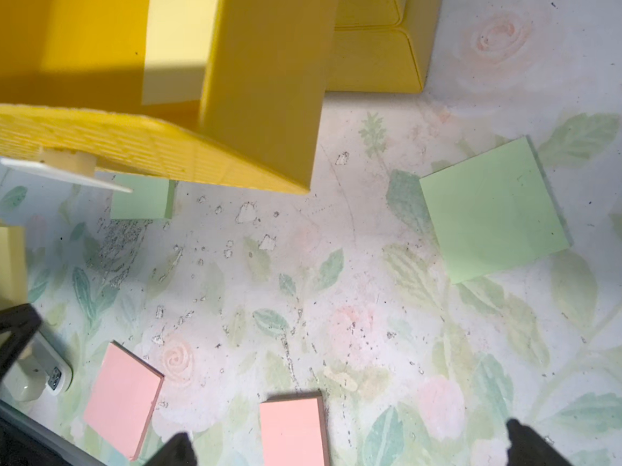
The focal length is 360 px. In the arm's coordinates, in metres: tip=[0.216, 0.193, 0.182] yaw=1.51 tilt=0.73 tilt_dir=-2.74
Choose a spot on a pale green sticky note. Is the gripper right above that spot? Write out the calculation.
Pale green sticky note: at (489, 202)
Spot straight below the gripper: (436, 360)
Gap right in the picture ≈ 0.041 m
Gap up in the picture ≈ 0.102 m
Picture right, in the arm's axes = (cos(yaw), sin(yaw)) = (cos(1.51), sin(1.51)) = (0.061, 0.998)
Picture up, in the arm's axes = (-sin(yaw), cos(yaw)) = (-0.998, 0.061)
Move = gap right · picture right + gap up · picture up = 0.041 · (0.061, 0.998) + 0.102 · (-0.998, 0.061) = (-0.099, 0.047) m
New position = tip + move = (0.216, 0.193) + (-0.099, 0.047) = (0.117, 0.240) m
Distance to move = √((-0.099)² + 0.047²) = 0.110 m
Lined up (within 0.02 m)? 0.110 ≥ 0.02, so no
